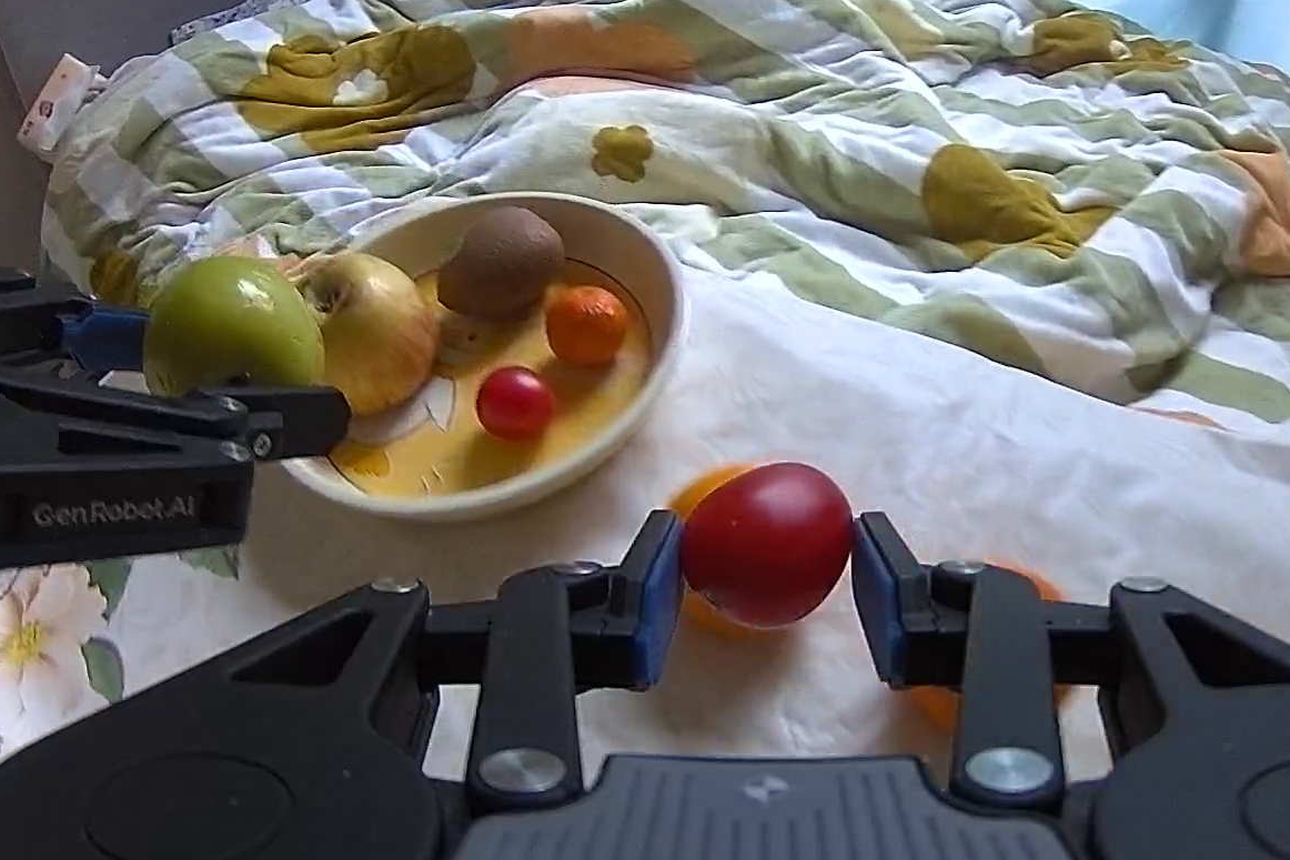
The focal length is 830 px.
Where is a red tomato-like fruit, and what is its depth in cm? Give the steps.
Position in the image: (769, 558)
Endpoints: (756, 466), (777, 629)
Size in pixels = √((777 - 756)² + (629 - 466)²) = 164 px
Real size ≈ 2.8 cm
Distance = focal length × real size / size in pixels = 830 × 2.8 / 164 = 14.2 cm
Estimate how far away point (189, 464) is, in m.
0.124
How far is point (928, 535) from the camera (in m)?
0.295
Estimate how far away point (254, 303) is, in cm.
18.7
